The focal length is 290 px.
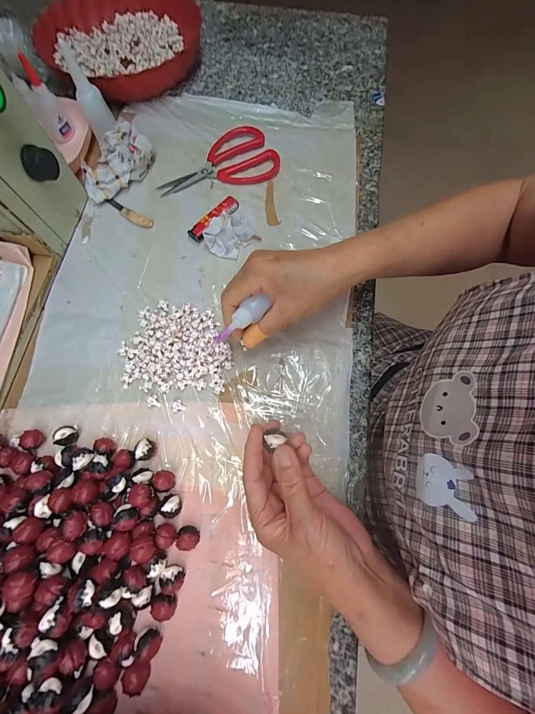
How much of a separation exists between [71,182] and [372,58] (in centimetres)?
54.4

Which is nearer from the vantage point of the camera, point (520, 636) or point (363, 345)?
point (520, 636)

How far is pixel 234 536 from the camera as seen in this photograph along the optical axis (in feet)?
0.886

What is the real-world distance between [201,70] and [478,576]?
2.397 ft

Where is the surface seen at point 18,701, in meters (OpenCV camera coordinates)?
(-0.181, 0.250, 0.212)

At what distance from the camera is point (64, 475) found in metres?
0.273

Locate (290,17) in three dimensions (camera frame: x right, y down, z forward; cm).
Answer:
(4.2, -63.0, 54.3)

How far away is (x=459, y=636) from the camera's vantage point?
0.161 meters

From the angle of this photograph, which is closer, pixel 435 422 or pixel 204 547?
pixel 435 422

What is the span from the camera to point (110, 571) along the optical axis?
0.779 ft

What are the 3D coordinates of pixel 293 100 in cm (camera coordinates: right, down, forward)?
(4.2, -41.1, 46.9)

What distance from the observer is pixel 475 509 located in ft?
0.569

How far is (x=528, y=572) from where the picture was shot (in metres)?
0.150

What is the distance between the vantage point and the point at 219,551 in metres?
0.266

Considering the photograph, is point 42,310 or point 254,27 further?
point 254,27

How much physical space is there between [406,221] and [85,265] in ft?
1.214

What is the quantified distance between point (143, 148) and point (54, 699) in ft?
1.822

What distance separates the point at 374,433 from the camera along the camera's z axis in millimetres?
315

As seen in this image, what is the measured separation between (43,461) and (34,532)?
0.193 feet

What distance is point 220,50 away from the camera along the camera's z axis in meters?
0.513

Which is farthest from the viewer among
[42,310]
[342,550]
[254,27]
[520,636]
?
[254,27]

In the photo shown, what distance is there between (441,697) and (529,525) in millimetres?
151

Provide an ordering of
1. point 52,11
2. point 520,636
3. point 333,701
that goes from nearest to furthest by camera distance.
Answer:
point 520,636 → point 333,701 → point 52,11
